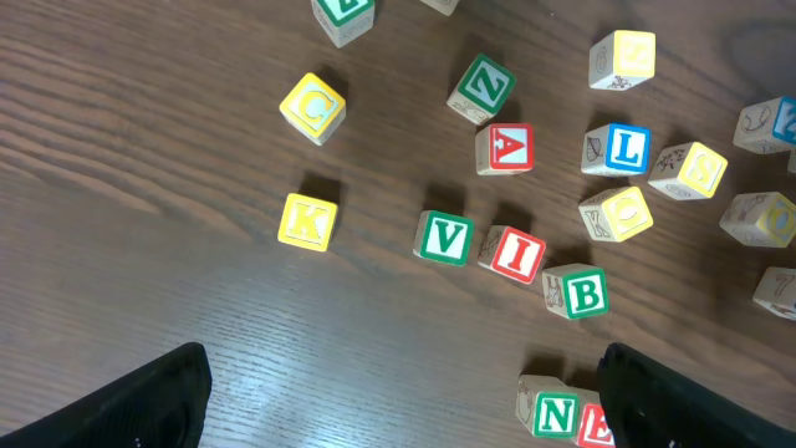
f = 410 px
Operator: Suppose the red-faced cube located at [513, 250] was accidentally set down in the yellow-faced cube located at [314, 105]'s spot. To return it, should it go right or left in this view?
A: right B: left
Robot: A
Operator: If this image were mirrored left-to-right, would the red-faced cube located at [513, 250] then be to the left or right of the yellow-faced cube located at [314, 105]?
A: left B: right
Robot: A
